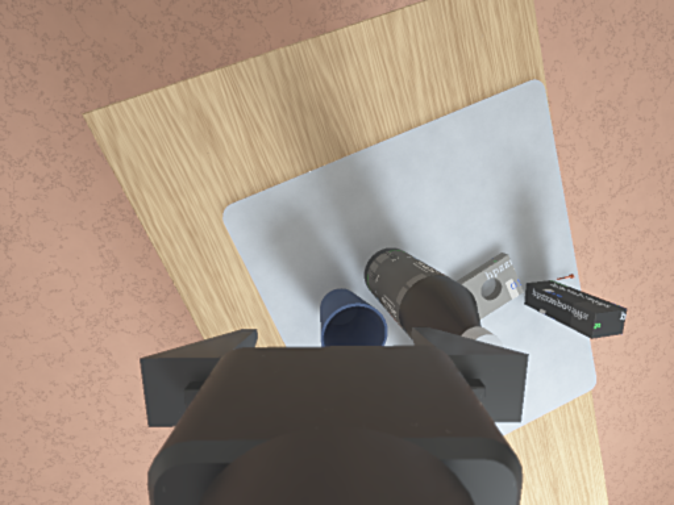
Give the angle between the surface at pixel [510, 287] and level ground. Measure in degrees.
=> 0
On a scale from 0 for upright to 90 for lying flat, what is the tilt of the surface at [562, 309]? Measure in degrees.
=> 0
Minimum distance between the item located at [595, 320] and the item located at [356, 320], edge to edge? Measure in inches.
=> 9.5
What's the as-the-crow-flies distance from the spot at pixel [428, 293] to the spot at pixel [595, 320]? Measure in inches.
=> 9.5
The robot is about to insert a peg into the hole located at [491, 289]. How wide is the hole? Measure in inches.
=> 1.3
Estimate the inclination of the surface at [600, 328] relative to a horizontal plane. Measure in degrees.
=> 1
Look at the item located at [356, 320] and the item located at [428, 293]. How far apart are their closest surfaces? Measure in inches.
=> 0.3
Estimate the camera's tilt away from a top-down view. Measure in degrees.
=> 18
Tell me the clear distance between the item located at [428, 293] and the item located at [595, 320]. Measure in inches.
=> 7.0
